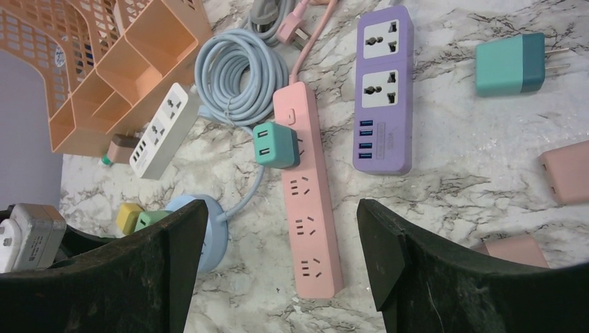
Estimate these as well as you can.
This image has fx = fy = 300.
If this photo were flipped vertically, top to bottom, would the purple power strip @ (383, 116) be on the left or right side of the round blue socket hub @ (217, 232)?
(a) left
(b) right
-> b
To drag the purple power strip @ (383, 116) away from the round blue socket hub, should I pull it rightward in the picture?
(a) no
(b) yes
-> b
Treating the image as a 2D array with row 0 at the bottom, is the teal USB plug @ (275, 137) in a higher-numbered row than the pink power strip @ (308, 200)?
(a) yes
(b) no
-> a
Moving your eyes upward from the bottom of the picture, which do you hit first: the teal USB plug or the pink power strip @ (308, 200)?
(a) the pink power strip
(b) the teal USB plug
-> a
